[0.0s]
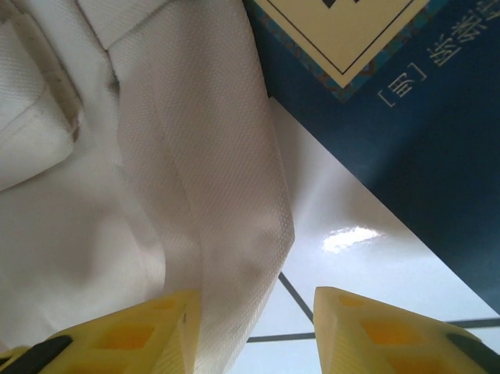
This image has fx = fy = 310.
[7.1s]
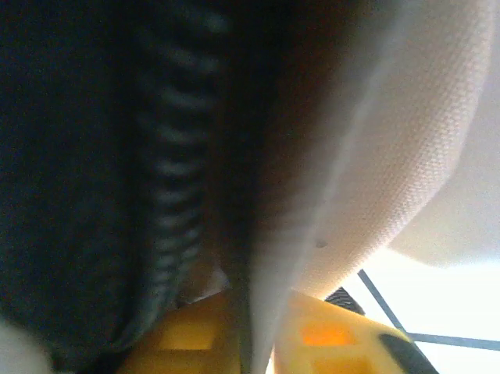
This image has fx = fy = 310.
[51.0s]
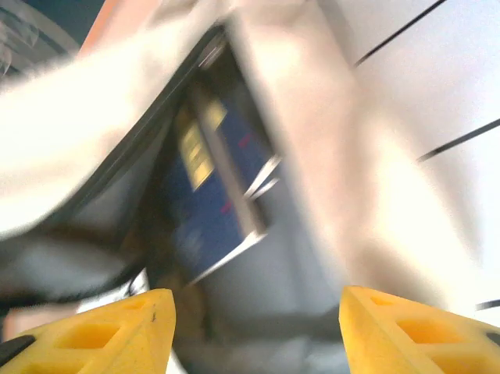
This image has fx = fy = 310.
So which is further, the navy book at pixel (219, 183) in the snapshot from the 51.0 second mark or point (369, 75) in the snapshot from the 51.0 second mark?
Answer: the navy book at pixel (219, 183) in the snapshot from the 51.0 second mark
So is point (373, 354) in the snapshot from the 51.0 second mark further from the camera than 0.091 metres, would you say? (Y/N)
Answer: N
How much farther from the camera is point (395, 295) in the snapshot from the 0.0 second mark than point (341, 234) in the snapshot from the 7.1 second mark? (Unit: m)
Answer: 0.030 metres
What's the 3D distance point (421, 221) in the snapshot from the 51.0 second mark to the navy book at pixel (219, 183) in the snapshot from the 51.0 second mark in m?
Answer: around 0.176 metres
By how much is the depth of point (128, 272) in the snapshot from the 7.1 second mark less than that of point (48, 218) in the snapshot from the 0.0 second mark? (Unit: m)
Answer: 0.084 metres
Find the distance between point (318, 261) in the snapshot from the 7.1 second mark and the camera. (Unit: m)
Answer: around 0.082 metres
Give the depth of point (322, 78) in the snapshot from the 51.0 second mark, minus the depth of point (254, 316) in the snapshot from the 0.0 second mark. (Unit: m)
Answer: 0.151 metres
